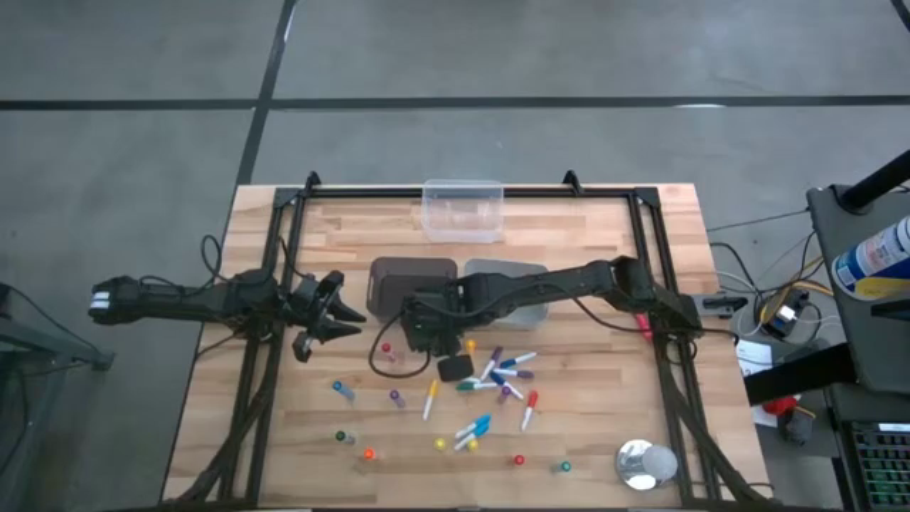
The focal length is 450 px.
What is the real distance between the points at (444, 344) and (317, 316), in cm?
24.3
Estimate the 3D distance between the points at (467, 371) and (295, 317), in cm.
33.4
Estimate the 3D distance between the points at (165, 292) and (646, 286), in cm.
83.7
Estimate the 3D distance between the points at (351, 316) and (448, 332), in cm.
20.0
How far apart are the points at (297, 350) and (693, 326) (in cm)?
74.5
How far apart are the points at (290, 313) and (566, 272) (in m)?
0.504
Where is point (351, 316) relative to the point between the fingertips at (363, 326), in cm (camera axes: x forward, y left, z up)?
0.7, 2.3, 1.8
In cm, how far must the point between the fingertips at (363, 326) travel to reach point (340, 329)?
4.4
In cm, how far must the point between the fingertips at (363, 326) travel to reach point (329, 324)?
6.4
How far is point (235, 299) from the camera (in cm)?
84.5
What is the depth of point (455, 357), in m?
0.830
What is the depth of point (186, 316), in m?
0.884
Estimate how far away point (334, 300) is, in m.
0.862
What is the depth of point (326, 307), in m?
0.874
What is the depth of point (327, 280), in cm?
88.7
